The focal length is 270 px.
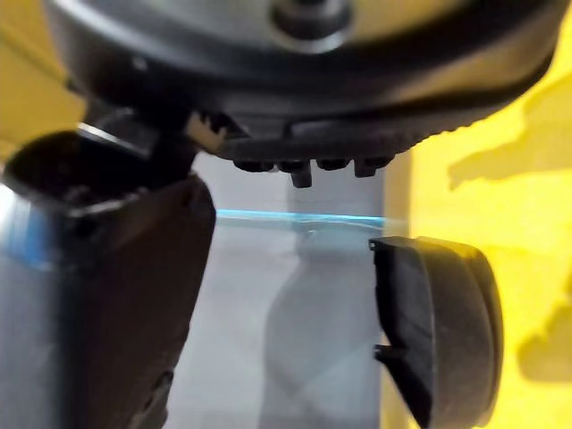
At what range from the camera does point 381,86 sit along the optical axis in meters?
0.049

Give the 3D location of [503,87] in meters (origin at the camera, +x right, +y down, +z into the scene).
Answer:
(0.042, -0.027, 0.053)

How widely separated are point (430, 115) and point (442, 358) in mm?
162

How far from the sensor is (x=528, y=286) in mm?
152

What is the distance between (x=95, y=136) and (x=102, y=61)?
15 millimetres

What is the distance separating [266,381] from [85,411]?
71.2 centimetres

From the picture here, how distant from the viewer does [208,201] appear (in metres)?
0.077

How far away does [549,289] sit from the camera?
13.6 centimetres

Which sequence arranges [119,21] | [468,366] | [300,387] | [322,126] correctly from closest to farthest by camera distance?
[119,21], [322,126], [468,366], [300,387]

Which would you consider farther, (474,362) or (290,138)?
(474,362)

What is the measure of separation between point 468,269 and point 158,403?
192mm

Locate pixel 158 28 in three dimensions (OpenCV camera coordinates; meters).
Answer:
(-0.020, -0.030, 0.040)

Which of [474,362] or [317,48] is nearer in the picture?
[317,48]

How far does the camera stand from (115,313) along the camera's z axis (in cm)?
5.1

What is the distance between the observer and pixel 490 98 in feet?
0.179

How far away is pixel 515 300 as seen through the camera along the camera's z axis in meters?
0.161

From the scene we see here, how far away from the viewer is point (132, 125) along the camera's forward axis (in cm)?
5.4

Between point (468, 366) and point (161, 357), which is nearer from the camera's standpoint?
point (161, 357)

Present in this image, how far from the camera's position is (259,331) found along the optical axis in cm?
69.1

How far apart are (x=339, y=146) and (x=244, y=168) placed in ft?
0.133

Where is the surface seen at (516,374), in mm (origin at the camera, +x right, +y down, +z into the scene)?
(130, 88, 153)

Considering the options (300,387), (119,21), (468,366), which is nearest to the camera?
(119,21)

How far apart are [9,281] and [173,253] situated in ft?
0.095
